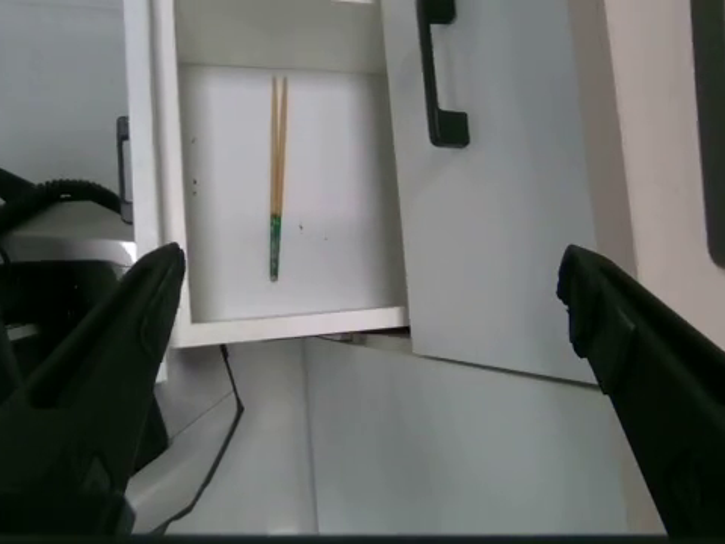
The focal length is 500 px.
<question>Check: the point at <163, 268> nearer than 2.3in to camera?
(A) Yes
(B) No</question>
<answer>(B)</answer>
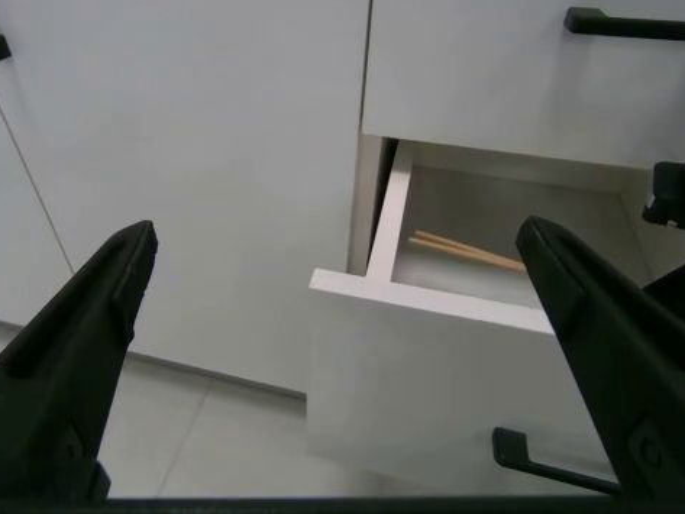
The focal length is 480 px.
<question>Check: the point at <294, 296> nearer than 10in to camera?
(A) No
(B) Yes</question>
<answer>(A)</answer>
